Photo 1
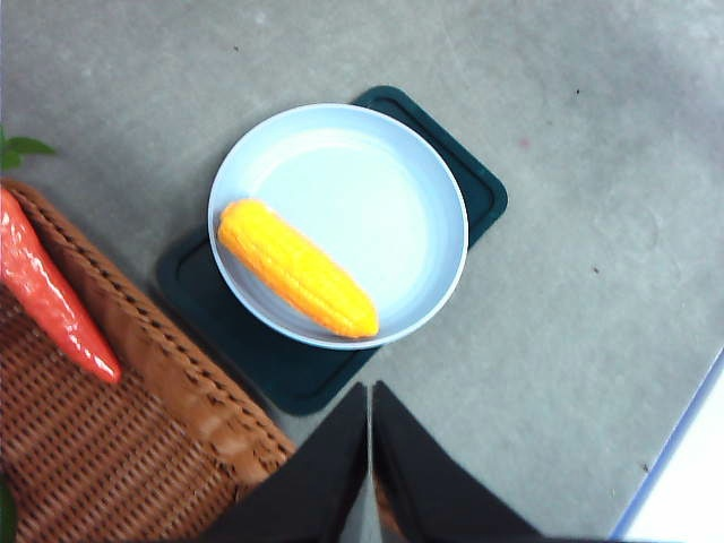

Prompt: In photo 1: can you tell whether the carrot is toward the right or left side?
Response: left

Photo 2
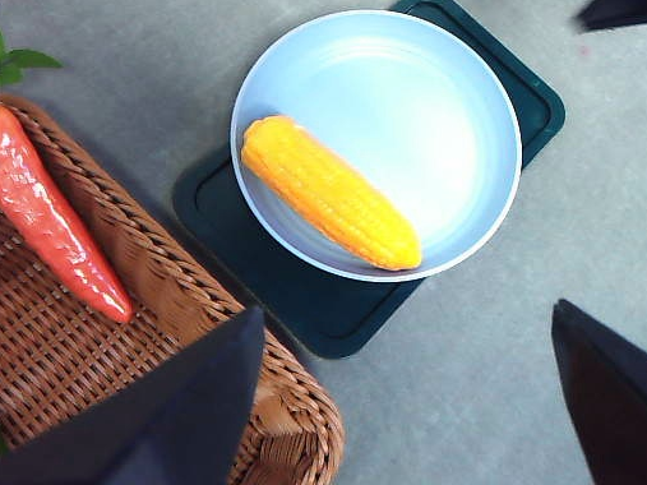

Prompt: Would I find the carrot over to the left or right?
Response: left

